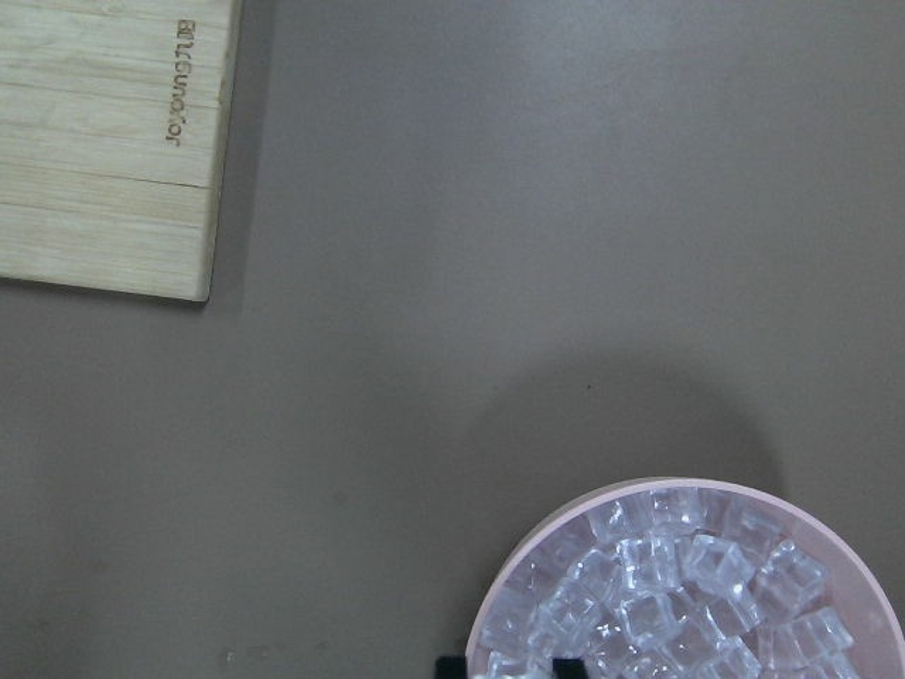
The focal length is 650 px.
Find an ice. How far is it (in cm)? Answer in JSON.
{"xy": [717, 566], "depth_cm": 31.7}
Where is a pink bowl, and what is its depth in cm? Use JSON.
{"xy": [859, 600], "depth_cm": 29.9}
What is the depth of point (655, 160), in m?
0.377
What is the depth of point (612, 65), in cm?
37.6
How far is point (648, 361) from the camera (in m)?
0.379
